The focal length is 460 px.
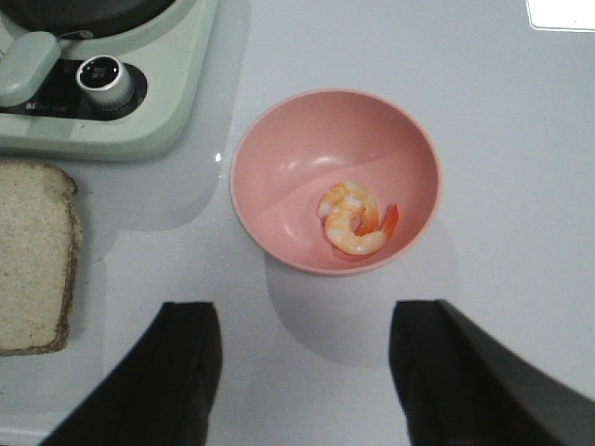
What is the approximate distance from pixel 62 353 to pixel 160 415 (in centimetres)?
28.6

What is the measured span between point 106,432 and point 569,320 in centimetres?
32.1

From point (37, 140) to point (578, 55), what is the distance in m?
0.440

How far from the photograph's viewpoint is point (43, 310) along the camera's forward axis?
302 millimetres

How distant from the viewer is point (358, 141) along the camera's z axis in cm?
34.7

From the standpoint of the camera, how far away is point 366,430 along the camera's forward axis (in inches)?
11.57

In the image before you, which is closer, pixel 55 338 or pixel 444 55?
pixel 55 338

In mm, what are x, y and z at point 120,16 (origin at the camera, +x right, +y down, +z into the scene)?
(-130, -152, 340)

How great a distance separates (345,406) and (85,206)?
245mm

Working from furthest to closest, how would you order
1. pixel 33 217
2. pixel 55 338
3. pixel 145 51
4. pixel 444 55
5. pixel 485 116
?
pixel 444 55 → pixel 485 116 → pixel 145 51 → pixel 33 217 → pixel 55 338

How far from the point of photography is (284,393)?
30.4 cm

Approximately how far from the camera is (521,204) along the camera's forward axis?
349 millimetres

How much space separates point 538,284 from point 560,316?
0.95 inches

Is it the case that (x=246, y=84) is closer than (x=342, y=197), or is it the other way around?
(x=342, y=197)

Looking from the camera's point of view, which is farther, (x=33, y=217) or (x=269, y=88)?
(x=269, y=88)

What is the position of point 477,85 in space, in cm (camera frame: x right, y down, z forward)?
(15.3, -11.7, 39.5)

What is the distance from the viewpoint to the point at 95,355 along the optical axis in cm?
32.1

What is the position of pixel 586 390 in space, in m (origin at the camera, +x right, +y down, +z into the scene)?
(0.181, 0.104, 0.296)

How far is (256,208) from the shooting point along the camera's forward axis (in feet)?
1.062

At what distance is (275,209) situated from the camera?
34.0cm

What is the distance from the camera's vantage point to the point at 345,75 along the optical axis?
1.329ft

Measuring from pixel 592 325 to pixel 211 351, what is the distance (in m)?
0.302

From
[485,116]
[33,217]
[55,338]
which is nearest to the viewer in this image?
[55,338]
